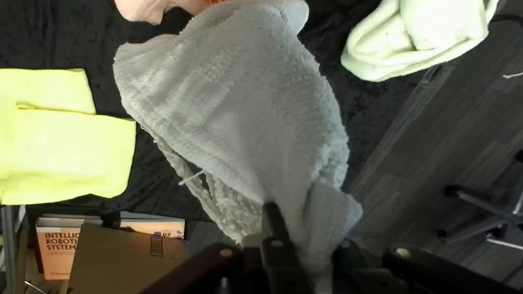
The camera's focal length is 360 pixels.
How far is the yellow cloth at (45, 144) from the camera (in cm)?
50.7
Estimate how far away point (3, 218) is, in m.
1.509
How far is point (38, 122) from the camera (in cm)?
48.2
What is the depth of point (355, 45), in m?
0.471
